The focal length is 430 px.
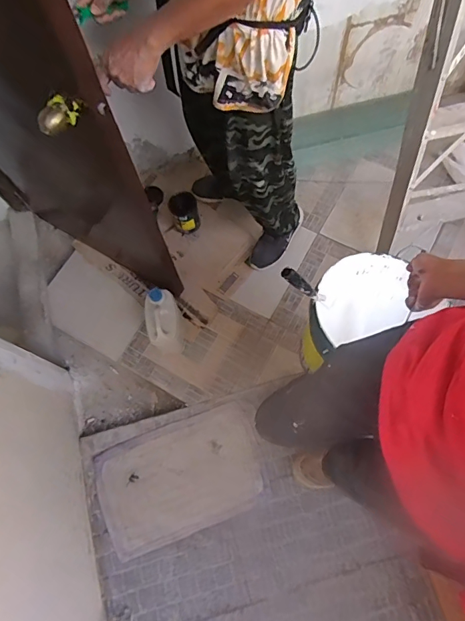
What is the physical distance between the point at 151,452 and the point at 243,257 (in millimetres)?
807

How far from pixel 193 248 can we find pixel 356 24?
98.6 centimetres

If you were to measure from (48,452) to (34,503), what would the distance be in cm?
16.5

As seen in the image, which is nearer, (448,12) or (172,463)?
(448,12)

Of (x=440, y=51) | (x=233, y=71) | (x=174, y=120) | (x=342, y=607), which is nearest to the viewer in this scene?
(x=233, y=71)

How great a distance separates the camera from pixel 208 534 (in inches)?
54.78

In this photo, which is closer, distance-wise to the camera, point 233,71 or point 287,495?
point 233,71

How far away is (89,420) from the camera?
1.550 m

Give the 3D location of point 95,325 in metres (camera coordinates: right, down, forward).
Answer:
(-0.518, 0.057, 1.610)

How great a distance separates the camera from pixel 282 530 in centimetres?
138.2

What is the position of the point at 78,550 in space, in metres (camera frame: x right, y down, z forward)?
(-0.464, 0.721, 1.284)

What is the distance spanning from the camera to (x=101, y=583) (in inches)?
52.49

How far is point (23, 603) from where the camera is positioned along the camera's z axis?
995mm

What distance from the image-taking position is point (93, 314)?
5.324 feet

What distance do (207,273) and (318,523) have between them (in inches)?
38.25

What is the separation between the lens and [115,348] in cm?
160.5

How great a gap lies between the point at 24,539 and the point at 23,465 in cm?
18.7

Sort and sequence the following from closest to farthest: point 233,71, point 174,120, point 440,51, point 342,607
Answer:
point 233,71, point 440,51, point 342,607, point 174,120

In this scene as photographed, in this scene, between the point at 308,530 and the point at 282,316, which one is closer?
the point at 308,530

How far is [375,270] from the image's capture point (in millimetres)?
1079

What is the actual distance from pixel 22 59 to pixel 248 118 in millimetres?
475

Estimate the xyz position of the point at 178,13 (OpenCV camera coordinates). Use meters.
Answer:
(-0.085, -0.470, 0.675)

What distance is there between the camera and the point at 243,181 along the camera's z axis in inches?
49.22
